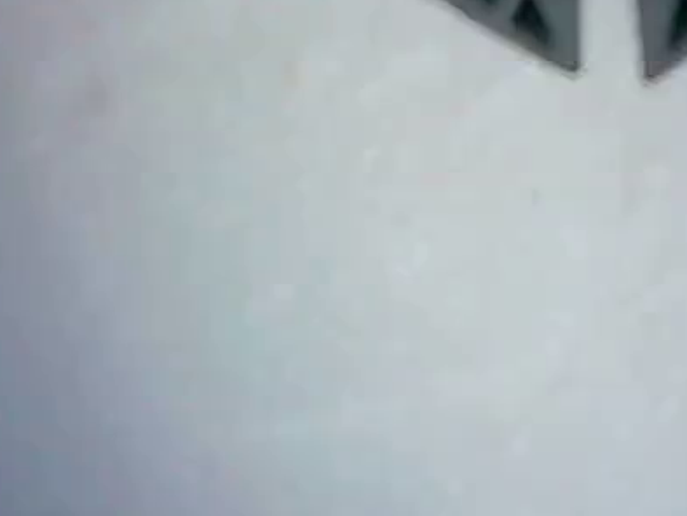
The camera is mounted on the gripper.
Query: Find the distance between the white paper near (330, 368) and the camera. [cm] Round it.
Result: 18 centimetres
Query: From the camera, how far is the spot at (679, 356) (cm)? Round it.
Result: 18 centimetres
Query: Is the spot at (171, 115) nearer to the camera than the spot at (604, 454), or the other way round?
Result: The spot at (604, 454)
Query: What is the distance between the camera and the spot at (644, 504) (cm)? Round it.
Result: 17 centimetres
Query: Estimate how far from the lens the spot at (269, 260) is. [cm] Round it.
Result: 19 centimetres
Query: what depth is the spot at (136, 506) at
[cm] Round it.
Result: 17 centimetres
Query: How far are the white paper near (330, 368) and the spot at (604, 454) from each other (cm)? Round it.
Result: 6 centimetres
Query: Depth reading at the spot at (264, 417) (cm)? Round it.
Result: 17 centimetres
